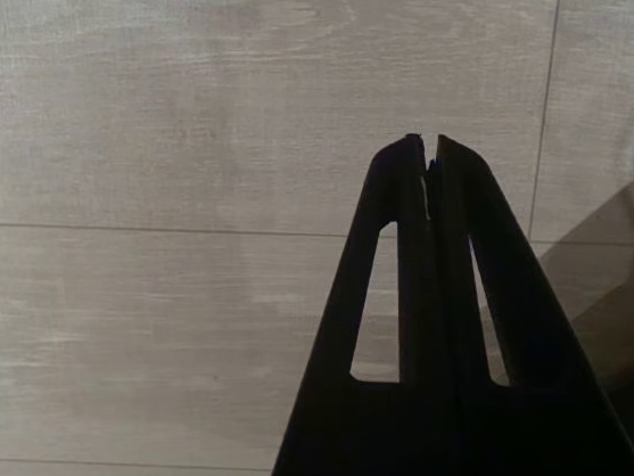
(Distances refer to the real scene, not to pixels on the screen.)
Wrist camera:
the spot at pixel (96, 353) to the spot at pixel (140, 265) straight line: 8 centimeters
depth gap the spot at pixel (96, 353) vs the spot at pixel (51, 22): 10 centimeters
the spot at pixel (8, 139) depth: 46 centimeters
